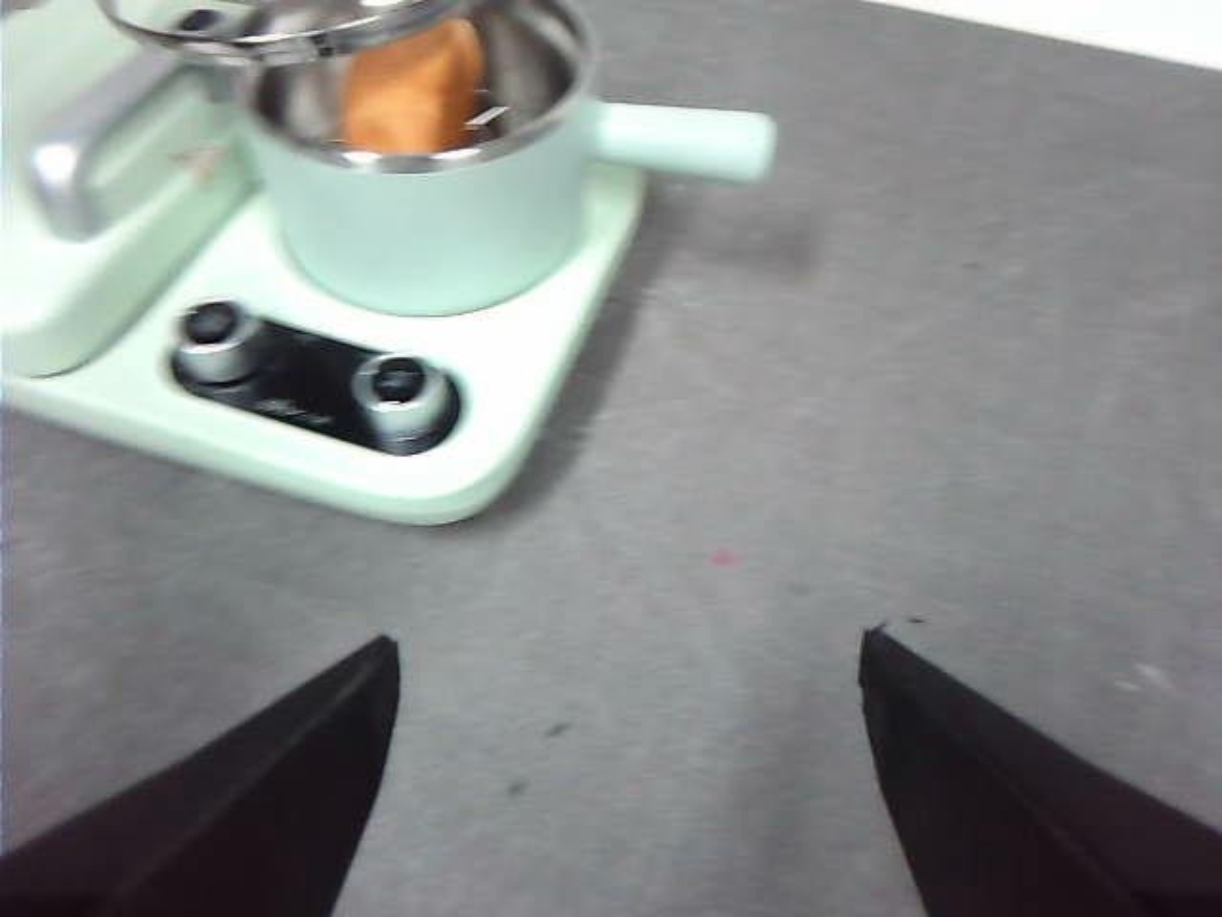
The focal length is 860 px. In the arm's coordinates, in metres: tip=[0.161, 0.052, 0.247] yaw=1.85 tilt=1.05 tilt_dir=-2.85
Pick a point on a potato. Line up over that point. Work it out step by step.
Potato: pixel (415, 86)
Where the gripper would land: below the picture
Gap right in the picture ≈ -0.092 m
Gap up in the picture ≈ 0.299 m
Picture right, in the arm's axes = (cos(yaw), sin(yaw)) = (cos(1.85), sin(1.85)) = (-0.276, 0.961)
Picture up, in the arm's axes = (-sin(yaw), cos(yaw)) = (-0.961, -0.276)
Move = gap right · picture right + gap up · picture up = -0.092 · (-0.276, 0.961) + 0.299 · (-0.961, -0.276) = (-0.262, -0.171) m
Target = tip + move = (0.161, 0.052) + (-0.262, -0.171) = (-0.101, -0.119) m
Length of the move = √((-0.262)² + (-0.171)²) = 0.313 m
Lined up before the move (within 0.02 m)? 0.313 ≥ 0.02, so no
